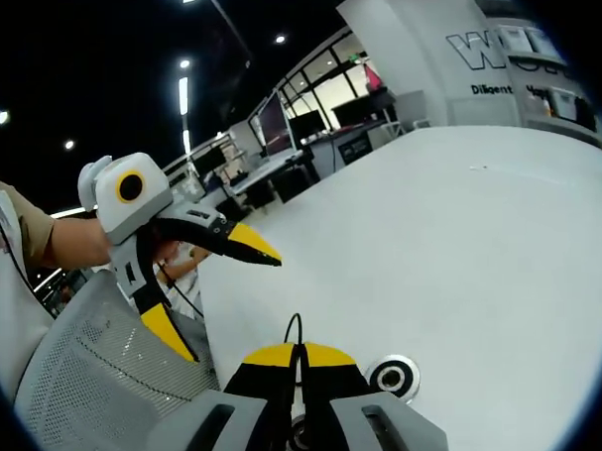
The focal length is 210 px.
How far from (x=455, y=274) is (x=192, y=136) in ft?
16.362

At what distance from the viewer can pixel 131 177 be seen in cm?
13.0

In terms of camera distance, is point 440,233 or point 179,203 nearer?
point 179,203

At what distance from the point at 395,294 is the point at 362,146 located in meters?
2.156

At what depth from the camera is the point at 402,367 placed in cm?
10.9

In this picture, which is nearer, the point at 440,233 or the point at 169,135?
the point at 440,233

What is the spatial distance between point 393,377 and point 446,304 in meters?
0.089

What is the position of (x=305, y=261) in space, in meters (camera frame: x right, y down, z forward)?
(0.008, 0.055, 0.320)

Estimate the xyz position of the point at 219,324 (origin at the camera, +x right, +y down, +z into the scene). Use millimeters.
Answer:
(-119, 143, 265)

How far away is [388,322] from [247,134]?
511.8 centimetres

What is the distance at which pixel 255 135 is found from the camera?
460.0cm

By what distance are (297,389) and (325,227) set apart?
285 millimetres

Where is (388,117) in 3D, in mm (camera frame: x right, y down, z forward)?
(1020, -1284, 2085)

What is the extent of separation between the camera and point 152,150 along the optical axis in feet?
10.762

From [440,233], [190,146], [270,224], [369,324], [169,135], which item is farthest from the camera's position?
[190,146]

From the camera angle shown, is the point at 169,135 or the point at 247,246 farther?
the point at 169,135

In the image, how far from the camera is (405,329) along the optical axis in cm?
15.2

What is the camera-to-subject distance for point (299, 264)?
0.320m

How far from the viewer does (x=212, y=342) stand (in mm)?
235

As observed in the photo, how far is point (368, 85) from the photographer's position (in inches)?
76.49

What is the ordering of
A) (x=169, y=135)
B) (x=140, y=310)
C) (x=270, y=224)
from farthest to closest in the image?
(x=169, y=135)
(x=270, y=224)
(x=140, y=310)

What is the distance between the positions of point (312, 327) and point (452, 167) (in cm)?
45.7

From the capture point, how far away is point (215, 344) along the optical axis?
0.757 ft
